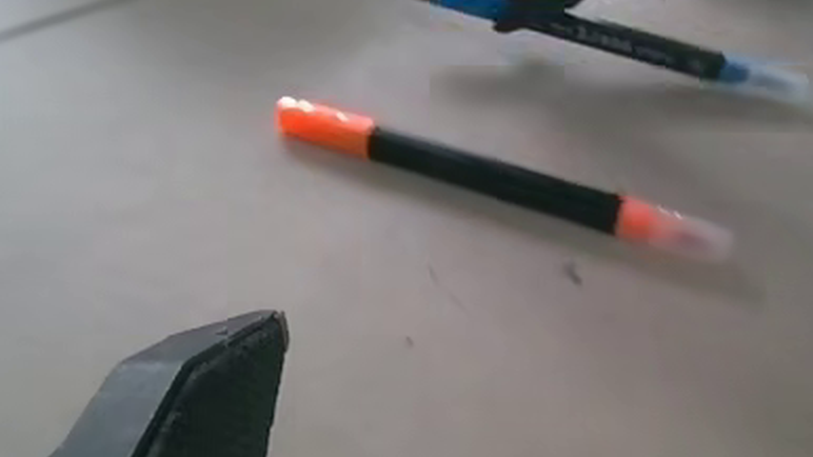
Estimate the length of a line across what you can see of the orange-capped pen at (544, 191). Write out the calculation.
Real size ≈ 14.0 cm
Edges: (277, 111), (731, 248)
Apparent size = √((731 - 277)² + (248 - 111)²) = 474 px
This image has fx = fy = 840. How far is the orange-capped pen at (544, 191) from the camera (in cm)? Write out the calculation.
Distance from the camera = focal length × real size / apparent size = 840 × 14.0 / 474 = 24.8 cm
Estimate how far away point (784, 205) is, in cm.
25.6
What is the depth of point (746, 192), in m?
0.26
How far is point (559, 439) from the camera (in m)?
0.19
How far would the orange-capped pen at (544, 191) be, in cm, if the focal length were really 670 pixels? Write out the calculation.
Distance from the camera = focal length × real size / apparent size = 670 × 14.0 / 474 = 19.8 cm
